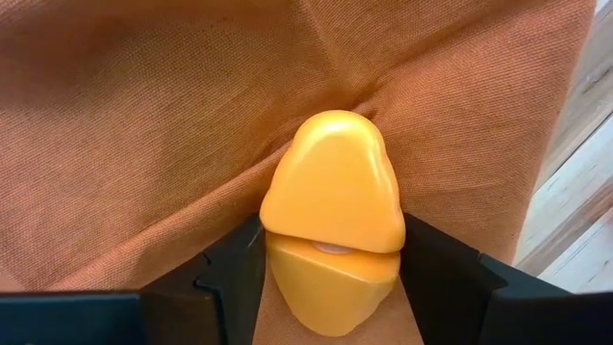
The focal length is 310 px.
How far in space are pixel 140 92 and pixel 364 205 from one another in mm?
70

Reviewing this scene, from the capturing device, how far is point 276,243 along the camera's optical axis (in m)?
0.097

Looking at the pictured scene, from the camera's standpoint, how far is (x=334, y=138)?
0.285 feet

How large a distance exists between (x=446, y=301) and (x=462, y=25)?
0.230 feet

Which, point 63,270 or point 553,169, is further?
point 553,169

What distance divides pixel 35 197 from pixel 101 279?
0.032m

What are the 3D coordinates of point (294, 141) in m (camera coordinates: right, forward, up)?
(-0.003, 0.092, 0.009)

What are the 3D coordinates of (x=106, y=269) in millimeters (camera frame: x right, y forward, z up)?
(-64, 99, -31)

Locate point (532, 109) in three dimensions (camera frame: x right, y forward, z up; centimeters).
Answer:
(5.8, 7.9, 1.6)

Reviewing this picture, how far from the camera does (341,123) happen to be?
87 mm

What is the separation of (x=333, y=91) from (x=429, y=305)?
0.216ft

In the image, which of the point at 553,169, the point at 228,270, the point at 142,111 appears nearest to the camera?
the point at 228,270

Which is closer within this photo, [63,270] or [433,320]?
[433,320]

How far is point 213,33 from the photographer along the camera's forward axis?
0.256 feet

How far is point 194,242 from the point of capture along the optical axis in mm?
103

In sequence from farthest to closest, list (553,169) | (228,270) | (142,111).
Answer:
(553,169), (142,111), (228,270)

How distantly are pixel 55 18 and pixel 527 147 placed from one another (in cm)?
12.2

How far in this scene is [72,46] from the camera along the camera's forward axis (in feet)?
0.249

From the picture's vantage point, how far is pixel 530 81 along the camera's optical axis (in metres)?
0.077

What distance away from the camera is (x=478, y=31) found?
8.0 centimetres

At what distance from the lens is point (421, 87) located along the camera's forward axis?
0.093m

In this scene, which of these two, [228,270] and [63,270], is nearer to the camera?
[228,270]

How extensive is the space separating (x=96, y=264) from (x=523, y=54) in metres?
0.137
